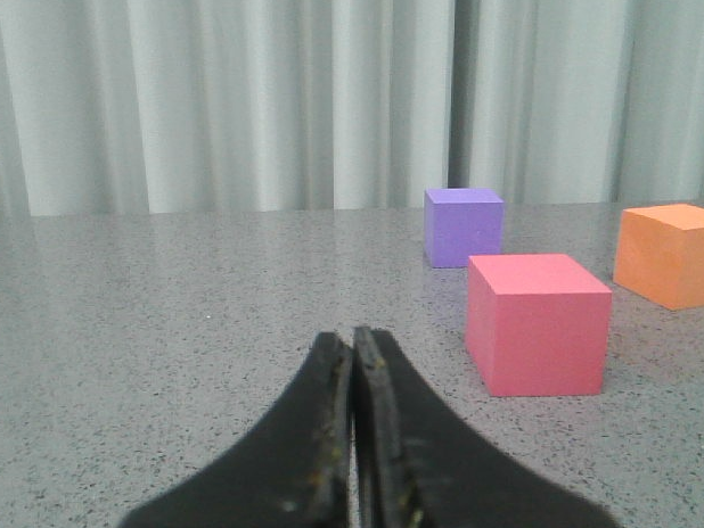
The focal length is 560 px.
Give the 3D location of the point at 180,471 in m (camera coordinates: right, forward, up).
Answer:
(-0.076, 0.254, -0.092)

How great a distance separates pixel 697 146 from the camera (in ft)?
2.407

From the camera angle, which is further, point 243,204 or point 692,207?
point 243,204

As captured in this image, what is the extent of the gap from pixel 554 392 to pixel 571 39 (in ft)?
1.758

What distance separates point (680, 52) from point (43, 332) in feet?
2.510

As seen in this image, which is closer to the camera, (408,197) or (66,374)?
(66,374)

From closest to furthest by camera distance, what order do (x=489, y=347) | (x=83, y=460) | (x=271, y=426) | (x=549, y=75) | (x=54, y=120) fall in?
(x=271, y=426) < (x=83, y=460) < (x=489, y=347) < (x=54, y=120) < (x=549, y=75)

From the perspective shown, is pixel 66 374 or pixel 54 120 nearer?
pixel 66 374

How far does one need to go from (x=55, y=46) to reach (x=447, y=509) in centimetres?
72.5

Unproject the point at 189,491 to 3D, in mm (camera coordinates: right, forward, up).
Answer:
(-18, 62, -25)

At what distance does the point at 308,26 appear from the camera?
2.155ft

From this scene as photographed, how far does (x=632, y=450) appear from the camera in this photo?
0.264 metres

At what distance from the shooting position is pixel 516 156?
0.742 metres

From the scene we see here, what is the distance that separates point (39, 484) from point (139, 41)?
522 millimetres

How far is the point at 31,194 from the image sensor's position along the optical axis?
2.196 feet

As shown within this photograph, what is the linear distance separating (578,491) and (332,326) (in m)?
0.192

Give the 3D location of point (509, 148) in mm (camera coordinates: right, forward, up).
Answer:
(207, 729, 152)

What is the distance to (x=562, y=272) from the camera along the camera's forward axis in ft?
1.024

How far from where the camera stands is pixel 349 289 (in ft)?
1.483

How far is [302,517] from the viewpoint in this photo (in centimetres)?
5.6

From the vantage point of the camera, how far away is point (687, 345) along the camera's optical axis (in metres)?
0.358

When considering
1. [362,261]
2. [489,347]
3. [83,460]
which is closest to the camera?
[83,460]

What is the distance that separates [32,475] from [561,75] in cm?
68.9
